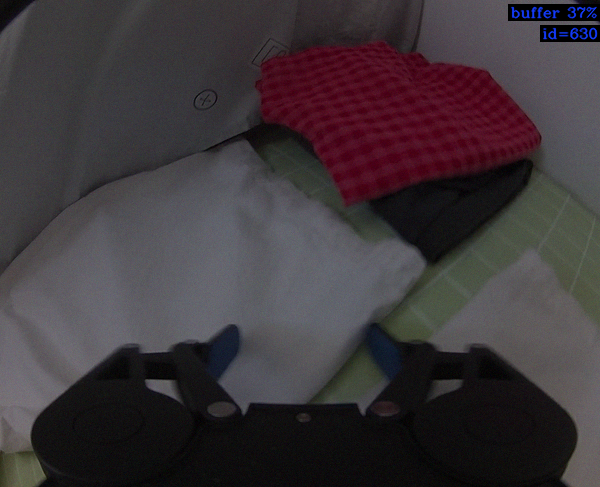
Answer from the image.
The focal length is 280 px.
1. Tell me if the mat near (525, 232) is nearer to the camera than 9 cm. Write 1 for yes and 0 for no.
0
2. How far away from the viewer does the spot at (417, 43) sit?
30.7 cm
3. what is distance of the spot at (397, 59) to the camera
24.7 cm
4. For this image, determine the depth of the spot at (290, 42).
25.2 cm
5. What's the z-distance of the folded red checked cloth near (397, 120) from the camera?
20.3 cm
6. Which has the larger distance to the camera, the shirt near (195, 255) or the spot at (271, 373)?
the shirt near (195, 255)
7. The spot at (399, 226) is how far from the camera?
19.9 cm
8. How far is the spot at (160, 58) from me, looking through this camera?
19.3 cm
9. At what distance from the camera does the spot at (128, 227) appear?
24.0 cm
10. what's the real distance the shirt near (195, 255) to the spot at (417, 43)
43.0 cm
